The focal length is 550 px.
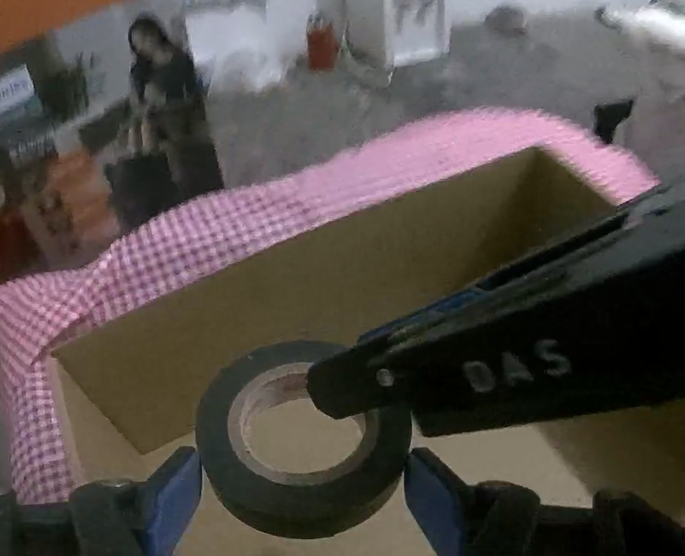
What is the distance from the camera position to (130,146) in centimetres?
102.7

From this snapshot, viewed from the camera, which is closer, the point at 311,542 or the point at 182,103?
the point at 311,542

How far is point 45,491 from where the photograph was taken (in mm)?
281

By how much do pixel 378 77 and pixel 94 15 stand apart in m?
0.99

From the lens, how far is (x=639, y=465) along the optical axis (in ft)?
0.92

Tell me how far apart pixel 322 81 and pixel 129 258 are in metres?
1.38

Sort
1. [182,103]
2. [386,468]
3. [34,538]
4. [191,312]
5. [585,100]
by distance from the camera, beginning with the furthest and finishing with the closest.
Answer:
[585,100] > [182,103] > [191,312] > [386,468] > [34,538]

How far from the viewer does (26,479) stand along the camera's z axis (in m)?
0.29

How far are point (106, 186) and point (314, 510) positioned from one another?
3.484ft

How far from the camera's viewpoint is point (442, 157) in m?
0.49

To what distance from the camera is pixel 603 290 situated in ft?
0.23

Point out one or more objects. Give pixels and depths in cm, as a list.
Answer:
- open cardboard box [373, 261]: 31.1 cm

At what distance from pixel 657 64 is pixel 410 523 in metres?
0.71

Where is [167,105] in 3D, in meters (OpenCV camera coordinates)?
(-0.343, -0.352, 1.026)

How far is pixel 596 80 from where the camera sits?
165.9 cm

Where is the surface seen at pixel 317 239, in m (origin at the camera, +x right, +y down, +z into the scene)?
(-0.013, -0.020, 0.281)

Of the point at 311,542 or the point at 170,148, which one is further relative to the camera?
the point at 170,148

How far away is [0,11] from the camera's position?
2.321 feet
